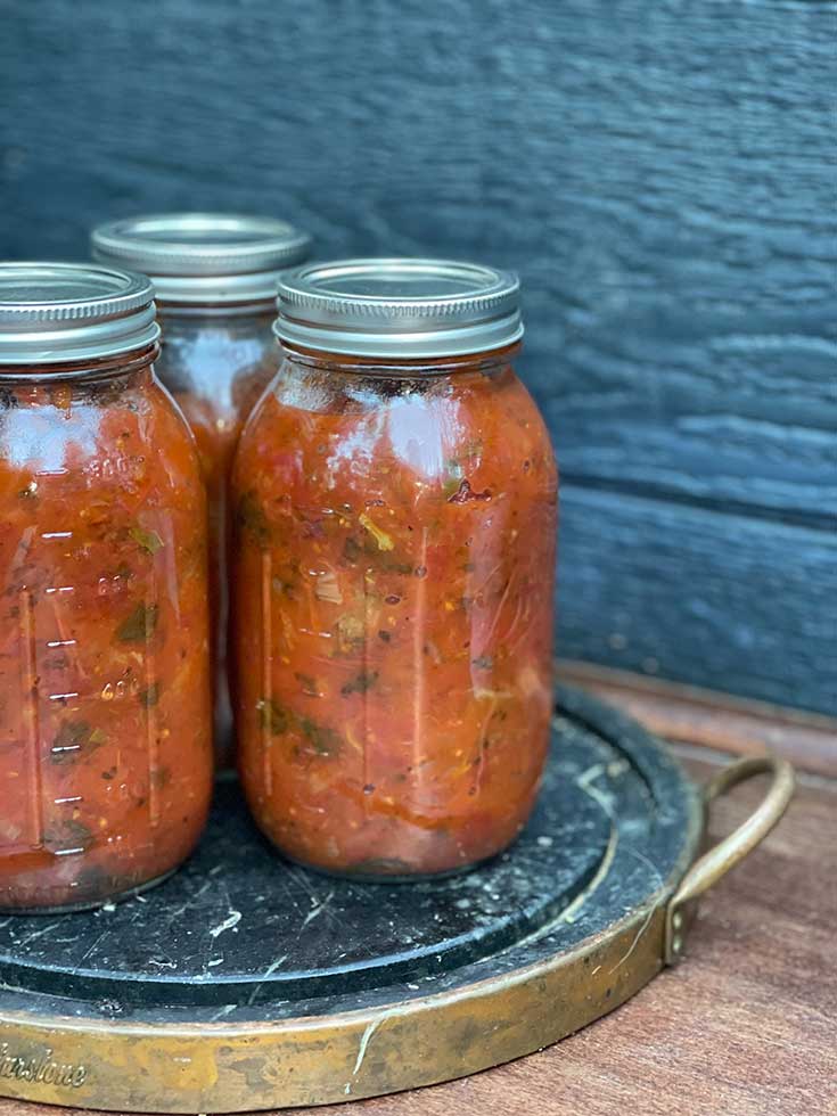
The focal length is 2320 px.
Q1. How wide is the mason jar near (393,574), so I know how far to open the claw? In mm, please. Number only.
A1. 92

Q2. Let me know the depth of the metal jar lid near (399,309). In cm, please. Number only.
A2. 65.1

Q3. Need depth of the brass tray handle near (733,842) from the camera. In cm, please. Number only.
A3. 70.1

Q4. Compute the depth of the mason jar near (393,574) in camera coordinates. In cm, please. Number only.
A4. 66.9

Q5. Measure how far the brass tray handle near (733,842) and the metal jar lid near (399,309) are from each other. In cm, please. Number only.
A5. 19.2

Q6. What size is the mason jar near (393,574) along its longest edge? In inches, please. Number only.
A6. 7.1

